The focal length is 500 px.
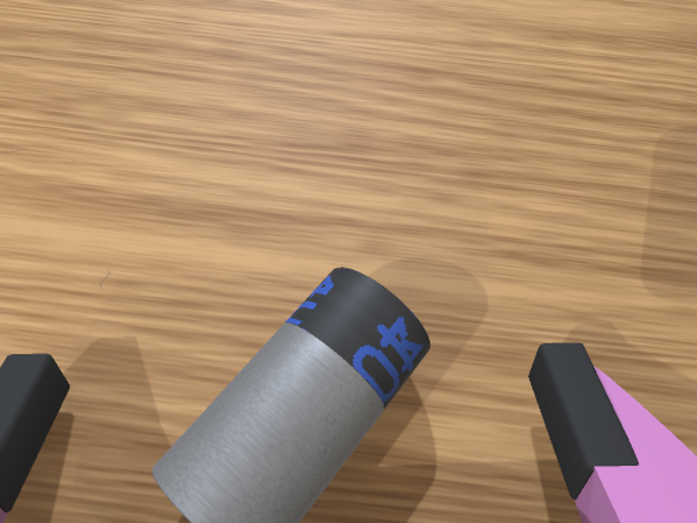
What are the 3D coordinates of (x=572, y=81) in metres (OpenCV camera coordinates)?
(0.068, -0.055, 0.153)

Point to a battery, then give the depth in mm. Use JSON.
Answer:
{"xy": [296, 407], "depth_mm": 84}

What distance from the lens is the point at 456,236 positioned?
129mm

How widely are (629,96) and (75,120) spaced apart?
16.1 centimetres

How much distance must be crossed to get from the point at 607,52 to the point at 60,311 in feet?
0.568

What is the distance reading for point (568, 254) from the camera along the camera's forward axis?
128 mm

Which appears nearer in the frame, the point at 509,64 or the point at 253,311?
the point at 253,311

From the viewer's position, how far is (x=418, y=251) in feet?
0.415

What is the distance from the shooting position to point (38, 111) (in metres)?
0.141

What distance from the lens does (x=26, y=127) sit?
0.455ft

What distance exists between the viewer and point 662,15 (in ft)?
0.549

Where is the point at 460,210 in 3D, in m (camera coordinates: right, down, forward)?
(0.029, -0.013, 0.132)

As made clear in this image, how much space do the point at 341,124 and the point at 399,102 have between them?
19 millimetres

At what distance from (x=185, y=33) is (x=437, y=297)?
0.370 ft

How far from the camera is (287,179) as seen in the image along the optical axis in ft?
0.441

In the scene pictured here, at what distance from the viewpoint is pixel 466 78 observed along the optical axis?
0.152 metres
